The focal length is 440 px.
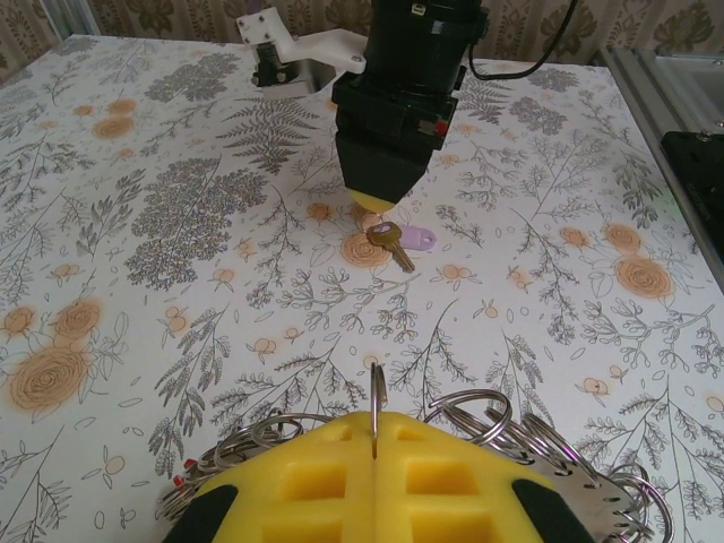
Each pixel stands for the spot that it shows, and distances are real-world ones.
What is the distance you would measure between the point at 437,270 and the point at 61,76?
20.20 inches

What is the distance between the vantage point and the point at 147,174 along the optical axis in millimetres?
394

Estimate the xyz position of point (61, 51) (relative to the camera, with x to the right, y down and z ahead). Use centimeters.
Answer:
(-39.2, -28.5, 56.3)

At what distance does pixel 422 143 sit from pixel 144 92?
38.9cm

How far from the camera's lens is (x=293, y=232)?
346mm

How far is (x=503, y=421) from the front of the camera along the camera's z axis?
0.776ft

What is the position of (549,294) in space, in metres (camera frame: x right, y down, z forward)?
(0.128, 0.016, 0.306)

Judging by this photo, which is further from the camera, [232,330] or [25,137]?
[25,137]

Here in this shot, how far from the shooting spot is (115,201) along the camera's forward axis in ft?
1.210

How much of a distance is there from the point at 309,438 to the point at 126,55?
0.636m

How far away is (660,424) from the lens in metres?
0.246

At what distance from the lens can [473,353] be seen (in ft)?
0.905

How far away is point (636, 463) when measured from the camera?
0.232 metres

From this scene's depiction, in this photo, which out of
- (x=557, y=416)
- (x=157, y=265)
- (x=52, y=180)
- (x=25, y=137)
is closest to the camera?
(x=557, y=416)

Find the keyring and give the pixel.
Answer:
(377, 385)

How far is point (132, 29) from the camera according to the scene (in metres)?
0.639

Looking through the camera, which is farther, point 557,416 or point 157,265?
point 157,265

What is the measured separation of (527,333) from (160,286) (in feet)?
0.830
